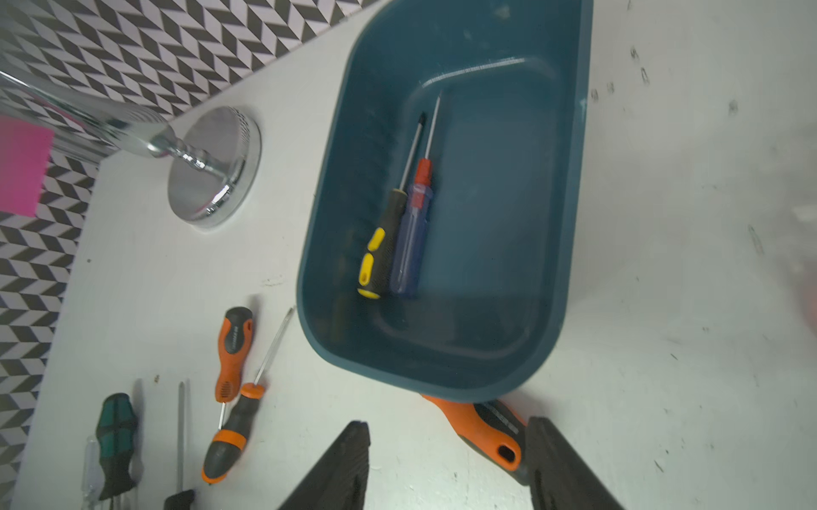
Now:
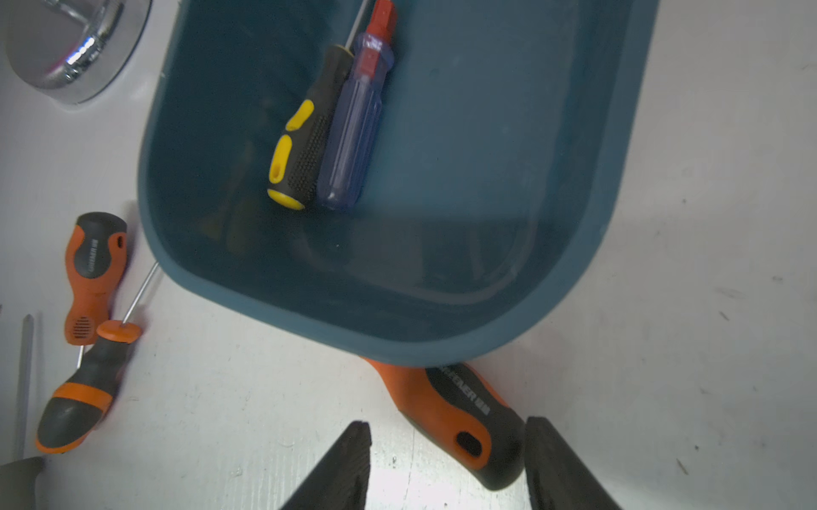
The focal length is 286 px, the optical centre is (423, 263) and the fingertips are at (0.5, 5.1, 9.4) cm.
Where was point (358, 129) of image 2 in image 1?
[413, 243]
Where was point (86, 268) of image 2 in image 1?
[231, 347]
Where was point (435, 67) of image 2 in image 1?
[461, 196]
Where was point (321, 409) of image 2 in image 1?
[399, 439]
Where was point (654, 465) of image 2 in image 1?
[639, 466]
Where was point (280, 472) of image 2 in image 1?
[373, 490]
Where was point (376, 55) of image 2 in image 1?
[422, 196]
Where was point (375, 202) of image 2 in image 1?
[427, 289]
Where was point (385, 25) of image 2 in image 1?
[426, 175]
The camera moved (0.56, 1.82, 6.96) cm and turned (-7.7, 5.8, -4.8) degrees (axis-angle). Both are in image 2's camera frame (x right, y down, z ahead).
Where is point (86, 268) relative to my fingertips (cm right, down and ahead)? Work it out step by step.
In image 1: (231, 347)
Lens distortion: small
With the camera's turn undone = (231, 347) rotated by (7.7, -5.8, 4.8) degrees = (187, 293)
Parallax in x = 187 - 86 = 101 px
Pixels from centre = 187 - 423 = -236 px
Depth = (focal length * move right - pixels from centre * move ahead) / parallax = (286 * 0.56 - (-236) * 6.96) / 101 = (160.16 - (-1642.56)) / 101 = 1802.72 / 101 = 17.8 cm
Right of the camera = (x - centre x) * depth / focal length = (86 - 423) * 17.8 / 286 = -21.0 cm
Down from the camera = (y - centre y) * depth / focal length = (268 - 263) * 17.8 / 286 = 0.3 cm
Offset = (right, down, depth) - fingertips = (-21.0, 0.3, 17.8) - (0.5, 5.1, 9.4) = (-21.5, -4.8, 8.4) cm
Would closing now pinch that exact spot? no
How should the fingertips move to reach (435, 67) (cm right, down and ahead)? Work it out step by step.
In image 1: (461, 196)
Lens distortion: small
With the camera's turn undone = (461, 196) rotated by (7.7, -5.8, 4.8) degrees = (440, 157)
Parallax in y = 157 - 67 = 90 px
Pixels from centre = 157 - 263 = -106 px
Depth = (focal length * move down - pixels from centre * move ahead) / parallax = (286 * 1.82 - (-106) * 6.96) / 90 = (520.52 - (-737.76)) / 90 = 1258.28 / 90 = 14.0 cm
Right of the camera ~ 0.6 cm
Down from the camera ~ -9.0 cm
Offset = (right, down, depth) - fingertips = (0.6, -9.0, 14.0) - (0.5, 5.1, 9.4) = (0.1, -14.1, 4.6) cm
Would closing now pinch that exact spot? no
